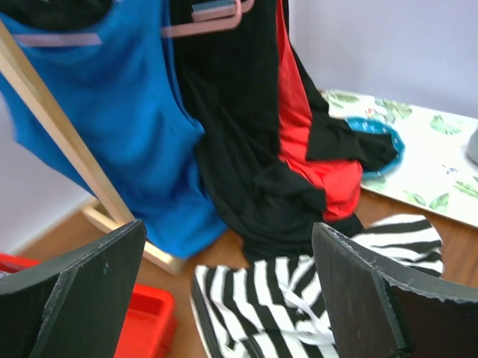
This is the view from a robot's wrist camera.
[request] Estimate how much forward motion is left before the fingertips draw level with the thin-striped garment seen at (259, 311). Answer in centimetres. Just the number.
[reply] 5.3
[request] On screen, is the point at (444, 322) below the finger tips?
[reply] yes
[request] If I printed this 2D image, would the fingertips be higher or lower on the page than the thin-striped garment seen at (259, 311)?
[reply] higher
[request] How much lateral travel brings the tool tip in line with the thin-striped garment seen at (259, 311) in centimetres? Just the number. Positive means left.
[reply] -3.0
